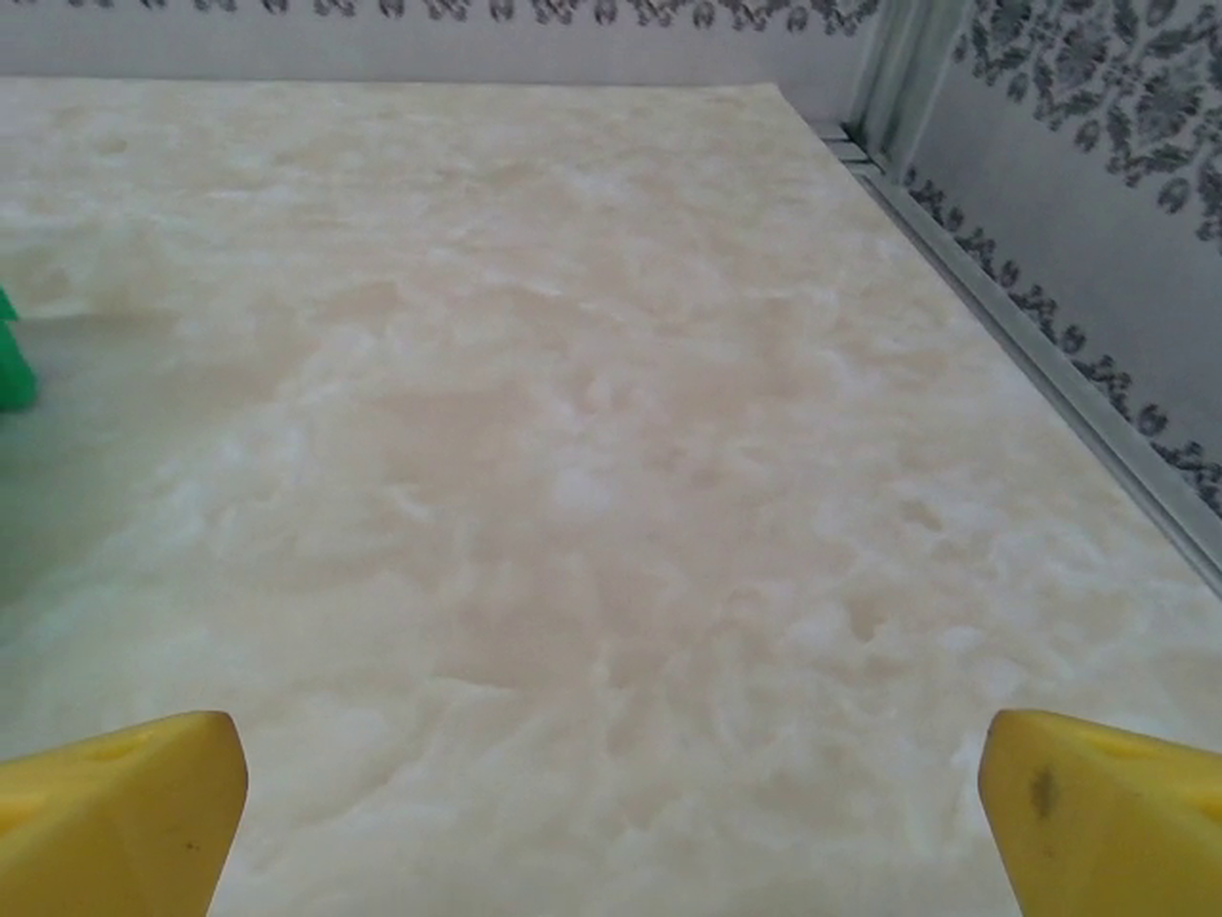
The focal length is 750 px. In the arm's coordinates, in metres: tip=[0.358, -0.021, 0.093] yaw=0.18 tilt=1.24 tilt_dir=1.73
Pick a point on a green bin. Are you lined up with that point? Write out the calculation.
Green bin: at (12, 365)
Spot straight below the gripper: below the image
Offset right in the image ≈ -0.177 m
Offset up in the image ≈ 0.139 m
Image right, in the arm's axes = (cos(yaw), sin(yaw)) = (cos(0.18), sin(0.18)) = (0.984, 0.179)
Image up, in the arm's axes = (-sin(yaw), cos(yaw)) = (-0.179, 0.984)
Move = offset right × image right + offset up × image up = -0.177 × (0.984, 0.179) + 0.139 × (-0.179, 0.984) = (-0.199, 0.105) m
Target = tip + move = (0.358, -0.021) + (-0.199, 0.105) = (0.159, 0.084) m
Distance to move = √((-0.199)² + 0.105²) = 0.225 m
Lined up (within 0.02 m)? 0.225 ≥ 0.02, so no
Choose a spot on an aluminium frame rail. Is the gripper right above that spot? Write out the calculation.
Aluminium frame rail: at (1041, 344)
Spot straight below the gripper: below the image
Offset right in the image ≈ 0.230 m
Offset up in the image ≈ 0.274 m
Image right, in the arm's axes = (cos(yaw), sin(yaw)) = (cos(0.18), sin(0.18)) = (0.984, 0.179)
Image up, in the arm's axes = (-sin(yaw), cos(yaw)) = (-0.179, 0.984)
Move = offset right × image right + offset up × image up = 0.230 × (0.984, 0.179) + 0.274 × (-0.179, 0.984) = (0.177, 0.311) m
Target = tip + move = (0.358, -0.021) + (0.177, 0.311) = (0.535, 0.290) m
Distance to move = √(0.177² + 0.311²) = 0.358 m
Lined up (within 0.02 m)? 0.358 ≥ 0.02, so no
